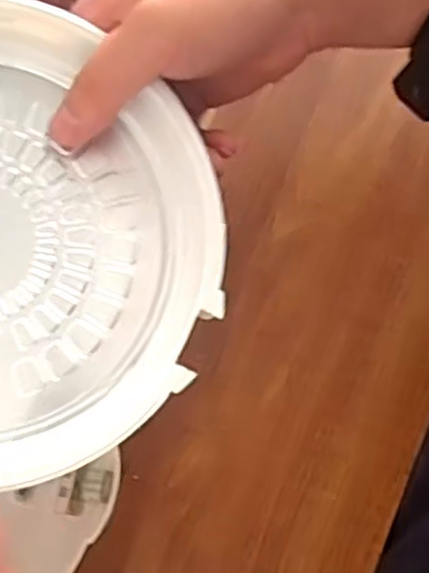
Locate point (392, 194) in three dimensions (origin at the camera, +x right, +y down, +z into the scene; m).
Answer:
(0.100, -0.051, 0.453)

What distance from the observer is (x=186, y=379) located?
296 millimetres

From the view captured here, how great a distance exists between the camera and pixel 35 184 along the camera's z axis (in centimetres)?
33.0

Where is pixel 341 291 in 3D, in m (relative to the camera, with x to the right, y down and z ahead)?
(0.068, 0.004, 0.428)

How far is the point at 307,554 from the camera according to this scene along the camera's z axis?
15.12 inches

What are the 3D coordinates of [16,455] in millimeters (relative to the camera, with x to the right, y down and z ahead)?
(-78, 66, 284)

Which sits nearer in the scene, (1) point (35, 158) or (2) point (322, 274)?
(1) point (35, 158)

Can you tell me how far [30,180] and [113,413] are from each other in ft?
0.37

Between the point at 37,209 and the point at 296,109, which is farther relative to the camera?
the point at 296,109

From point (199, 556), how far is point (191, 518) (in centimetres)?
1.9

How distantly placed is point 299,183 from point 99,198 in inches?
5.81

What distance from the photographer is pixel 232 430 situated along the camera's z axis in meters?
0.40

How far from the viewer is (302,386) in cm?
41.3

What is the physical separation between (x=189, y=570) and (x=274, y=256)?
17.6 centimetres

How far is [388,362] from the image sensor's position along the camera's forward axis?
0.42 m

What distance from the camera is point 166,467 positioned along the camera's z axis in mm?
386

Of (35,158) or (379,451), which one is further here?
(379,451)

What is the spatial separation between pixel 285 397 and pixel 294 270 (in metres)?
0.07

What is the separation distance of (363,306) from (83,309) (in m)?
0.17

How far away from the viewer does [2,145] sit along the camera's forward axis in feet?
1.09

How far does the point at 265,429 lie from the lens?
0.40 metres

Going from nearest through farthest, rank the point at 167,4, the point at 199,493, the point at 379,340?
the point at 167,4 < the point at 199,493 < the point at 379,340

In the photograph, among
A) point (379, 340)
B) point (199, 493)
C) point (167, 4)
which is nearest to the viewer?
point (167, 4)
